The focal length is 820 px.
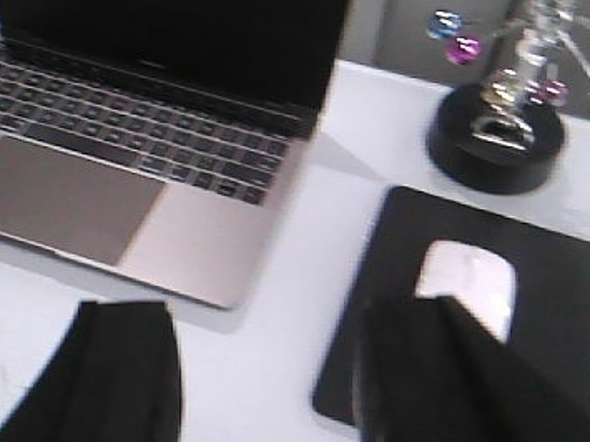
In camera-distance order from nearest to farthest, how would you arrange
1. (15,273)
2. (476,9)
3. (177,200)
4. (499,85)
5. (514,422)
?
(514,422)
(15,273)
(177,200)
(499,85)
(476,9)

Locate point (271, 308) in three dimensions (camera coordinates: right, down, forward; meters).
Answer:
(-0.015, 0.056, 0.541)

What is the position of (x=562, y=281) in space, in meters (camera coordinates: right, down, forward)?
(0.185, 0.041, 0.588)

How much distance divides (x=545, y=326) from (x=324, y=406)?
16.4cm

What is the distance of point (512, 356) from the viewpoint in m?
0.10

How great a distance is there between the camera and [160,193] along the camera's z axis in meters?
0.58

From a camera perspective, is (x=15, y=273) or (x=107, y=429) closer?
(x=107, y=429)

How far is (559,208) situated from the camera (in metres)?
0.64

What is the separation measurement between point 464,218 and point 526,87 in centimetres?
10.8

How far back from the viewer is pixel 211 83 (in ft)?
2.19

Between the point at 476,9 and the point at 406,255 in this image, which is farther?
the point at 476,9

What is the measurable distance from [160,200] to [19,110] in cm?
14.5

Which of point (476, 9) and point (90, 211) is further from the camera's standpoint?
point (476, 9)

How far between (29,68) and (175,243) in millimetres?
222

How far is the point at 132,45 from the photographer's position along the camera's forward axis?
2.195 feet

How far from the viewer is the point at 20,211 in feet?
1.82

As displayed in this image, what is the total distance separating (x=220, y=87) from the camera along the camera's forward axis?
66.9 centimetres

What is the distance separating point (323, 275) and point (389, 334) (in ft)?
1.51

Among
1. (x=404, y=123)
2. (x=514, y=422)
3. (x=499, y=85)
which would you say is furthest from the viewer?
(x=404, y=123)

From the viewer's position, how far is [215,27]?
2.100ft

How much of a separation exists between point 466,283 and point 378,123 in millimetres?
185

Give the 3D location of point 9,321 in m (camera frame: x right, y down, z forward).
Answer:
(-0.177, 0.062, 0.508)

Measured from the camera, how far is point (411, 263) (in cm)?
58.0
